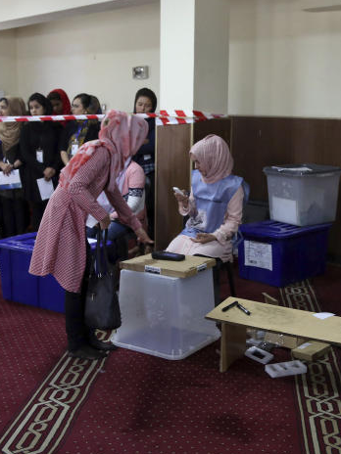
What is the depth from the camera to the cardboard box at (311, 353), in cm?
370.1
